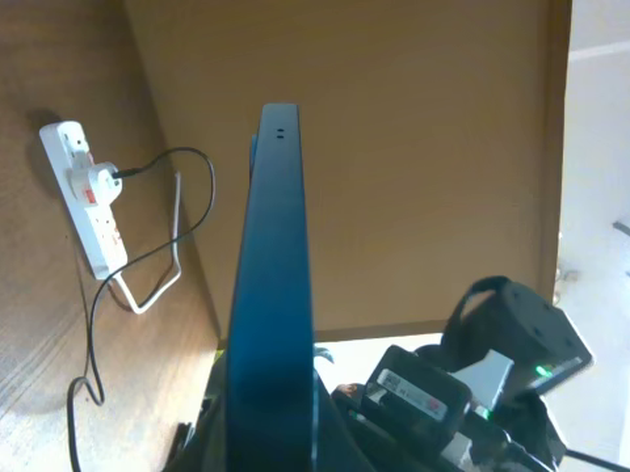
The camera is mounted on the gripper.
[INFO] estimated depth of the spot at pixel (257, 255): 0.086 m
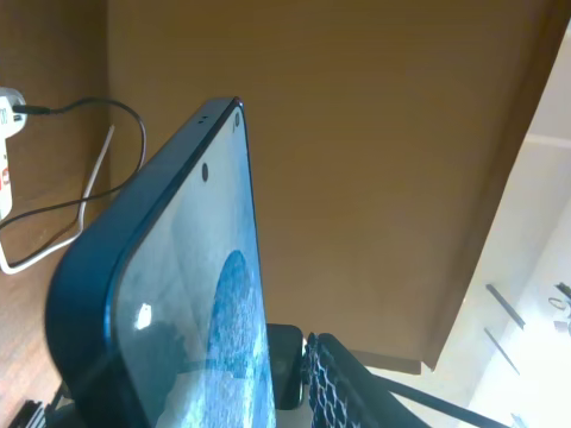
[INFO] estimated depth of the spot at pixel (420, 249): 0.849 m
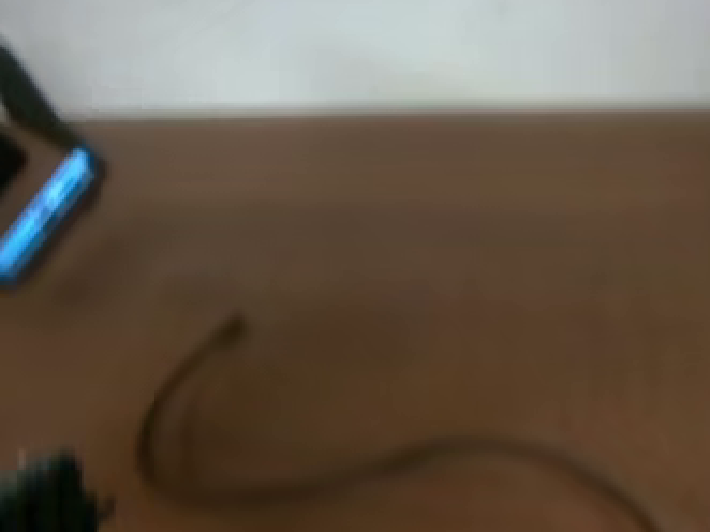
[INFO] estimated depth of the spot at pixel (241, 46): 0.660 m
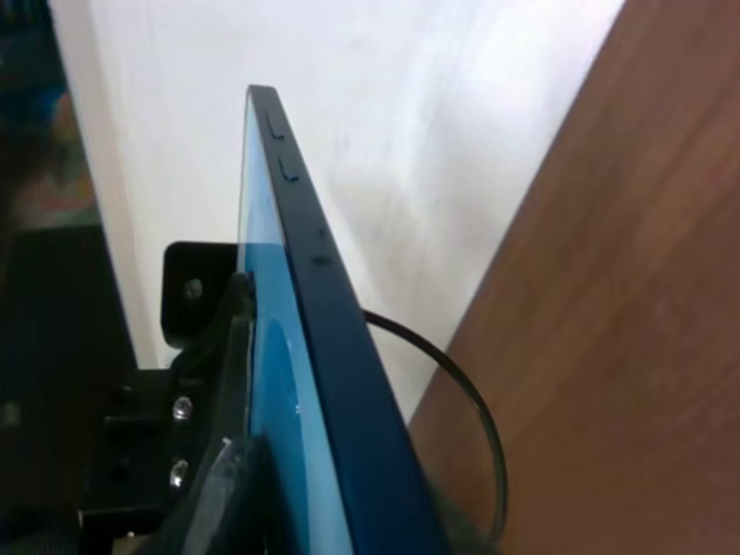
[INFO] estimated depth of the spot at pixel (571, 137): 0.439 m
